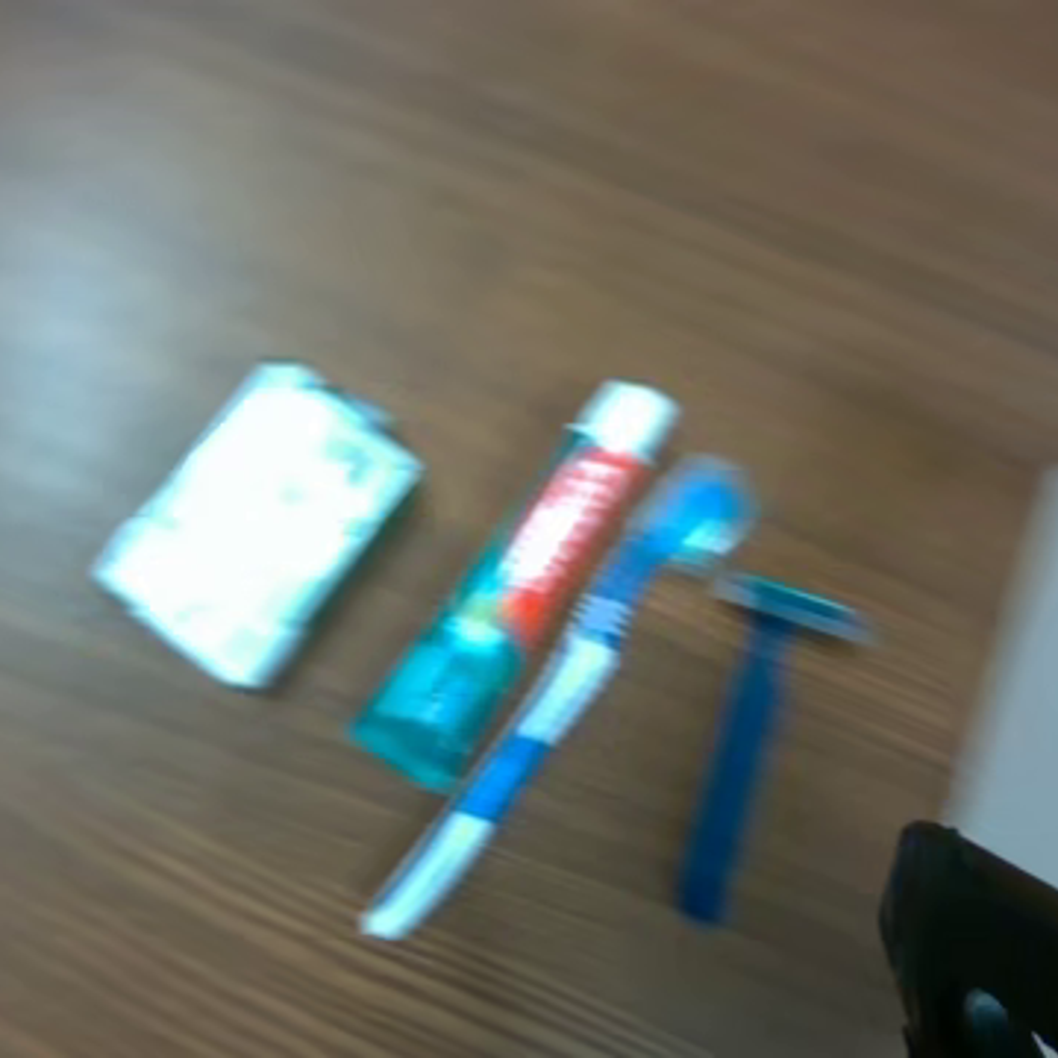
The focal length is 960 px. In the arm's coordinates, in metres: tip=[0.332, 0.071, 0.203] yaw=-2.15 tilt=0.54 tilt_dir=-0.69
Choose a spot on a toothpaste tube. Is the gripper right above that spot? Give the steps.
Toothpaste tube: at (421, 721)
Going straight down, the gripper lands at: (386, 690)
Error right in the picture: about 0.011 m
Error up in the picture: about -0.010 m
Picture right, in the arm's axes = (cos(yaw), sin(yaw)) = (cos(-2.15), sin(-2.15)) = (-0.547, -0.837)
Picture up, in the arm's axes = (-sin(yaw), cos(yaw)) = (0.837, -0.547)
Move = error right * picture right + error up * picture up = 0.011 * (-0.547, -0.837) + (-0.010) * (0.837, -0.547) = (-0.014, -0.004) m
Goal = tip + move = (0.332, 0.071) + (-0.014, -0.004) = (0.318, 0.067) m
Length of the move = sqrt((-0.014)^2 + (-0.004)^2) = 0.015 m
Lined up (within 0.02 m)? 0.015 < 0.02, so yes
